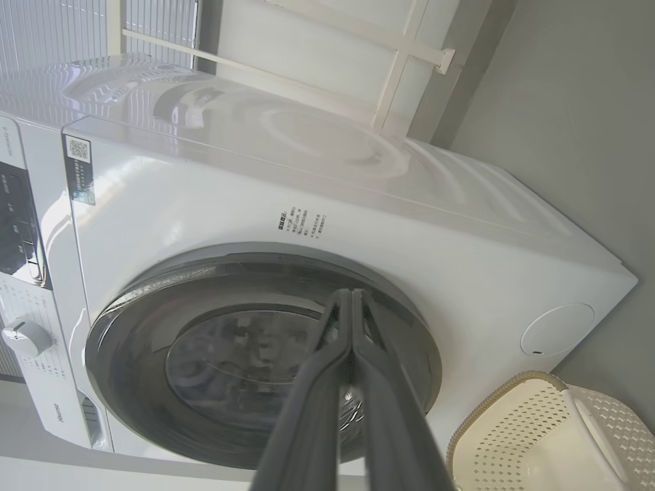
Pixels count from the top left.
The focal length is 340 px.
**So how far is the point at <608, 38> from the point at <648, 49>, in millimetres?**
101

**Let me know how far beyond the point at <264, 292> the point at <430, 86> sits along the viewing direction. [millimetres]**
686

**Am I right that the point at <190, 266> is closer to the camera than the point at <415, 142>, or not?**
yep

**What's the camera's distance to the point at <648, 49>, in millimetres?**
463

